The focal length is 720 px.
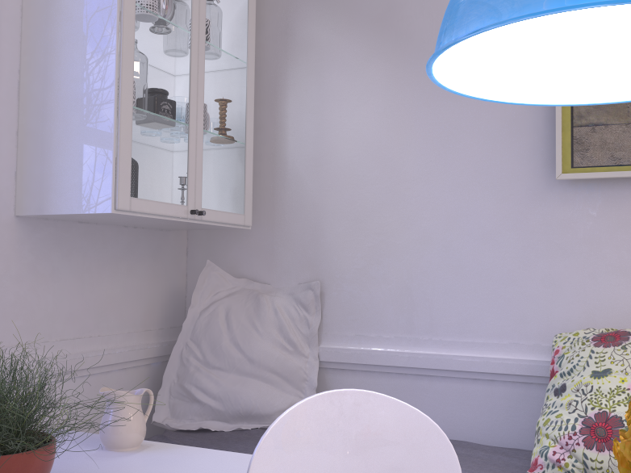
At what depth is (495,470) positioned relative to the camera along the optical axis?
215cm

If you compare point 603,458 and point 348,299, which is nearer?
point 603,458

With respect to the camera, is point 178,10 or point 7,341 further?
point 178,10

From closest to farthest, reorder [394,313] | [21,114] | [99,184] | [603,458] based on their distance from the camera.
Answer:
1. [603,458]
2. [99,184]
3. [21,114]
4. [394,313]

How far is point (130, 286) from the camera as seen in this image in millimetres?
2770

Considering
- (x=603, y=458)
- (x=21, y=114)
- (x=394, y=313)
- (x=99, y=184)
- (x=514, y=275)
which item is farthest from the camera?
(x=394, y=313)

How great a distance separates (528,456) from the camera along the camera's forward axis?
2304 millimetres

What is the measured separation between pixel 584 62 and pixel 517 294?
127 centimetres

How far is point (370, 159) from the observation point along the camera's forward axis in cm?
278

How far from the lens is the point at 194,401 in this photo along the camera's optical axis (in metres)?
2.69

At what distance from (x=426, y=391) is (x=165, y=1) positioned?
1.64 metres

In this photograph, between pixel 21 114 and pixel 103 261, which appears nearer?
pixel 21 114

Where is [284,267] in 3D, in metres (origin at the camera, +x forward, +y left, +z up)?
(2.92, 0.13, -0.13)

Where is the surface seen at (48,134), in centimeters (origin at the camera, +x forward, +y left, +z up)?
(222, 83, 32)

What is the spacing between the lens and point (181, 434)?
8.38ft

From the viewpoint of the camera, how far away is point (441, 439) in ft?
4.61

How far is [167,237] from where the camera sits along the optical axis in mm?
2988

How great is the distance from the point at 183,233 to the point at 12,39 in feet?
3.61

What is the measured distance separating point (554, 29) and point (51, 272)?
1766 mm

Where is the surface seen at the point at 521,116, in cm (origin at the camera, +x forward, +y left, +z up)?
(255, -74, 43)

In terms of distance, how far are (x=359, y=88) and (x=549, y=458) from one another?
5.04 ft

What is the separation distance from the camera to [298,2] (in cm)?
295

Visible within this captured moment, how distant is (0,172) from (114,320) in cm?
73
